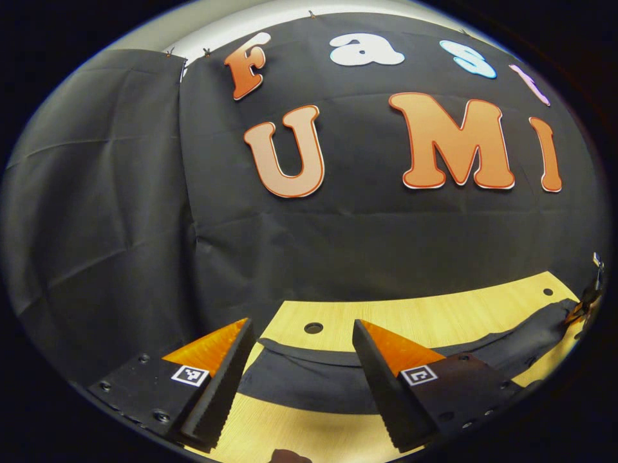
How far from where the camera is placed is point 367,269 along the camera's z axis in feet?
1.70

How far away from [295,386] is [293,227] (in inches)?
16.79

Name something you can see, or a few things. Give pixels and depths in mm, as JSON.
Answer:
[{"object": "jeans", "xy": [309, 379], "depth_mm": 266}]

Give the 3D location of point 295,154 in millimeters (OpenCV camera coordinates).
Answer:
(-32, -221, 483)

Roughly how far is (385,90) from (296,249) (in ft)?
1.72

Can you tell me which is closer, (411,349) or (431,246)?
(411,349)

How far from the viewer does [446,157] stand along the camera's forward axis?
360 mm

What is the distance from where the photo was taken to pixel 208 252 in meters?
0.64

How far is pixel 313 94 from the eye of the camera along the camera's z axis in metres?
0.40

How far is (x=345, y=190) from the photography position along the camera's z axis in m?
0.47

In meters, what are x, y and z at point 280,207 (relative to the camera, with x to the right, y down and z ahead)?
(-0.077, -0.074, 0.546)

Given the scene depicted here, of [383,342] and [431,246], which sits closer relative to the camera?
[383,342]

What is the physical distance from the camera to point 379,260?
0.50 m

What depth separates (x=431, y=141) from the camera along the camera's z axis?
1.176 ft

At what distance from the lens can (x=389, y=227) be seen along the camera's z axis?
1.533ft

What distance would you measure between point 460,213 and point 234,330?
0.51m

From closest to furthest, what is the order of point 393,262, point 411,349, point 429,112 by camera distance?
1. point 411,349
2. point 429,112
3. point 393,262

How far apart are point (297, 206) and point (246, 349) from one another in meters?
0.45
